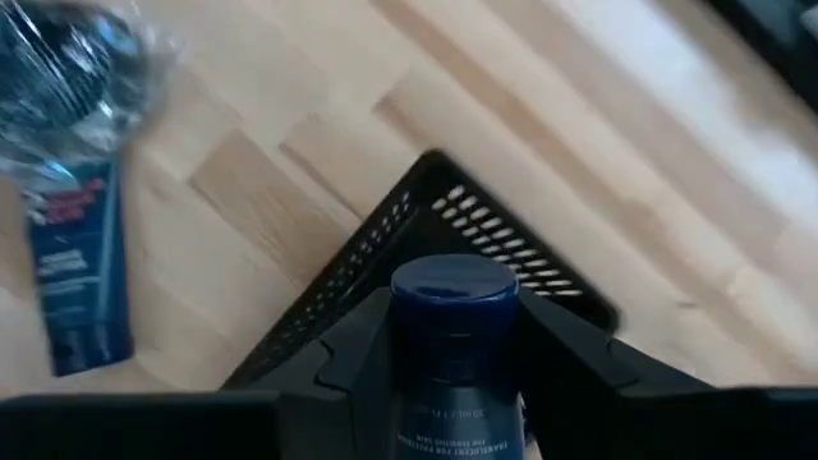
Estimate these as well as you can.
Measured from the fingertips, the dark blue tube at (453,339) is 2.6cm away.
